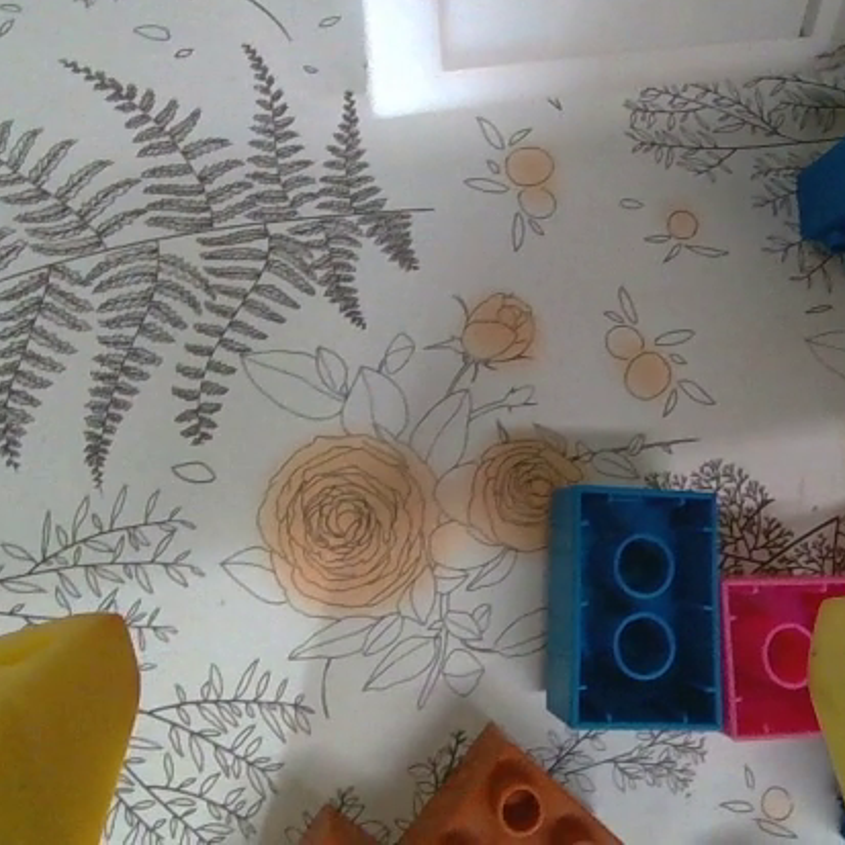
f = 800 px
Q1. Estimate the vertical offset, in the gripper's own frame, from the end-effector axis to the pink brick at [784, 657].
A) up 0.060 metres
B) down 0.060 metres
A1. B)

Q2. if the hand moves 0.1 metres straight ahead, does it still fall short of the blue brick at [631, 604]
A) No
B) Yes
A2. A)

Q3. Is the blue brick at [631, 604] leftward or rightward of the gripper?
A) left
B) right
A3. B)

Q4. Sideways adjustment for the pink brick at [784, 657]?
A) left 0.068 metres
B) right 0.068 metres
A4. B)

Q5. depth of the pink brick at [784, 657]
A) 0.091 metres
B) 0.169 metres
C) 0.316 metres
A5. B)

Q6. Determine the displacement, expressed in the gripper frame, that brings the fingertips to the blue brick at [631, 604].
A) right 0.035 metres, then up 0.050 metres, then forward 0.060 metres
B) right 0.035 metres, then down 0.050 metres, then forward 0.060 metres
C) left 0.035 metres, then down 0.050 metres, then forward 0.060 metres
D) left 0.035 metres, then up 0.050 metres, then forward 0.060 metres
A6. B)

